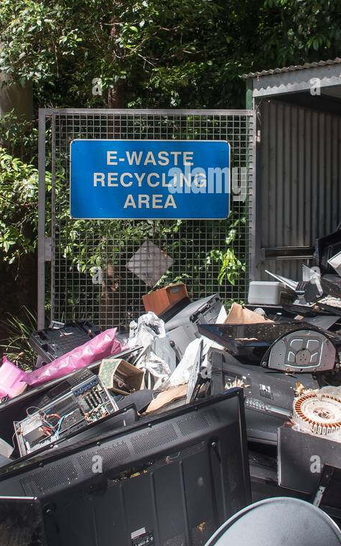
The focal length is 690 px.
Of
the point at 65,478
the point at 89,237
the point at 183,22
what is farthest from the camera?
the point at 183,22

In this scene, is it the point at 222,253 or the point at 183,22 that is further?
the point at 183,22

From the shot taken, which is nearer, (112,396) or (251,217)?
(112,396)

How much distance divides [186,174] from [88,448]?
3.85 m

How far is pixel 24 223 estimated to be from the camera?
6.97m

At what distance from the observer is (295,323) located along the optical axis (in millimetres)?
4823

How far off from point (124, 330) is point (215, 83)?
11.8 ft

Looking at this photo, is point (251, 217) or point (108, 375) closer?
point (108, 375)

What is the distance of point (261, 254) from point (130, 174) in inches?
54.3

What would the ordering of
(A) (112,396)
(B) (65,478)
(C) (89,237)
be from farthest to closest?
(C) (89,237)
(A) (112,396)
(B) (65,478)

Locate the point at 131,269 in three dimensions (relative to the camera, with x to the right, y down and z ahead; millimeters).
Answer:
(-341, -34, 6057)

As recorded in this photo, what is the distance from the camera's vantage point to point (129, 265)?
6.04 m

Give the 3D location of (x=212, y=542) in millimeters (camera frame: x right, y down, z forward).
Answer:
(125, 782, 2075)

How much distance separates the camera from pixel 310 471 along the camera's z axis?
10.2ft

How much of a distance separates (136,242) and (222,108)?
2.45 metres

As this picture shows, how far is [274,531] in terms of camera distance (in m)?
2.05

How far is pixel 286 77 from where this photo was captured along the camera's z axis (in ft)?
19.3

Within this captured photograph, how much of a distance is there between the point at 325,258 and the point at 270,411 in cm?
303

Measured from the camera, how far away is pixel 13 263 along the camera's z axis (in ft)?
26.5

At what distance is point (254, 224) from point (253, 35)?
11.2ft

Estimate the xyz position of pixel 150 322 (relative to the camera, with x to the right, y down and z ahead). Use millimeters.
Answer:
(-144, 361, 5204)

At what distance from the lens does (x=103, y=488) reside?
2.29m

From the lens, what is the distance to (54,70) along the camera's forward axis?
22.7ft
